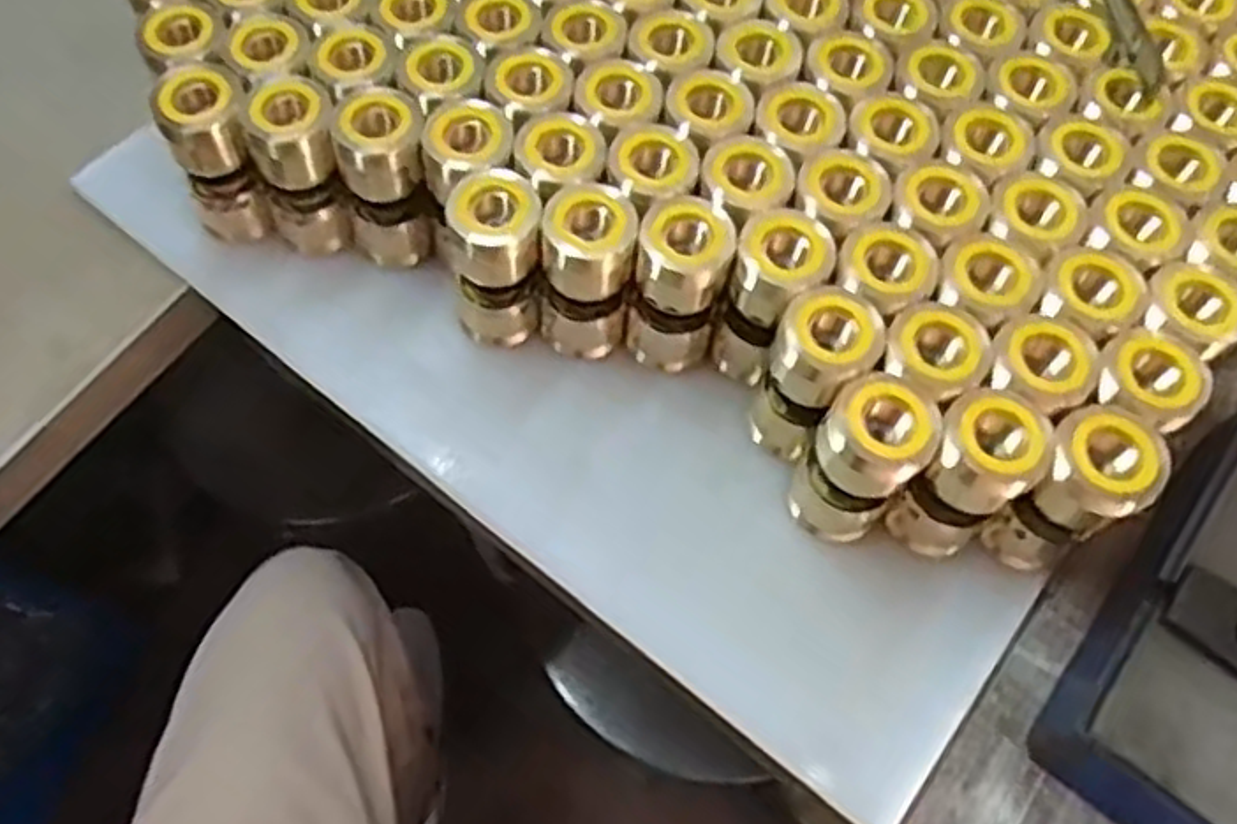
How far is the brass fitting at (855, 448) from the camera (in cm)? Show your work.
Endpoints: (911, 388), (811, 533)
True size ≈ 7.4 cm
Apparent size = √((911 − 811)² + (533 − 388)²) = 176 px
Focal length ≈ 1040 px
Depth = focal length × true size ÷ apparent size = 1040 × 7.4 ÷ 176 = 43.7 cm
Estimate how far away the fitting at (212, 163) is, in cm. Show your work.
Endpoints: (187, 63), (231, 241)
True size ≈ 9.1 cm
Apparent size = √((231 − 187)² + (241 − 63)²) = 183 px
Depth = focal length × true size ÷ apparent size = 1040 × 9.1 ÷ 183 = 51.7 cm
